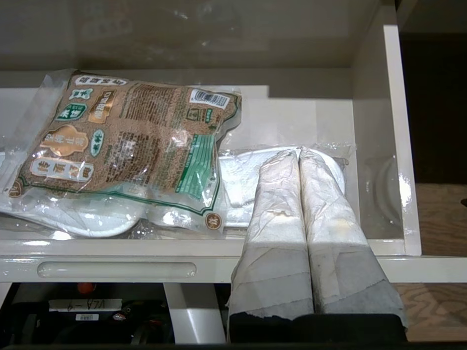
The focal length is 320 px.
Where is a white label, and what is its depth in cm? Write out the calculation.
Position in the image: (202, 97)
Edge pixels: (190, 95), (228, 102)
Span in pixels = sqrt((228 - 190)**2 + (102 - 95)**2) = 39 px
Actual span ~ 5.3 cm
Depth = focal length * actual span / span in pixels = 320 * 5.3 / 39 = 43.5 cm
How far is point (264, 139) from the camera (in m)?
0.47
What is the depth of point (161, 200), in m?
0.39
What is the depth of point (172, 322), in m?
0.56
